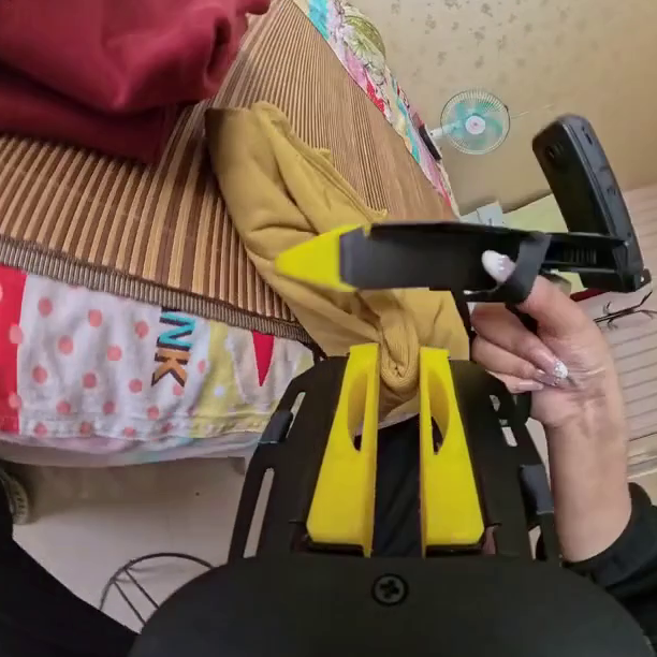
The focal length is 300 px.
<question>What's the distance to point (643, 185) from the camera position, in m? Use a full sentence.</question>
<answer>Point (643, 185) appears at a camera distance of 1.952 meters.</answer>
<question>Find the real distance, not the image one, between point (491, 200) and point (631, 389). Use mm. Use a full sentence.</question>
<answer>The distance separating point (491, 200) and point (631, 389) is roughly 2441 millimeters.</answer>
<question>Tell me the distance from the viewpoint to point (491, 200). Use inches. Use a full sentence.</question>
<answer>Relative to the camera, point (491, 200) sits at a depth of 105.9 inches.</answer>
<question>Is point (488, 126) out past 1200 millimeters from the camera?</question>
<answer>Yes</answer>
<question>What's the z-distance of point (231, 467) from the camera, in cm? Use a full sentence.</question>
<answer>From the viewpoint of this photo, point (231, 467) is 102.0 centimeters away.</answer>
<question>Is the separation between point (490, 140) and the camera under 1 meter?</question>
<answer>No</answer>
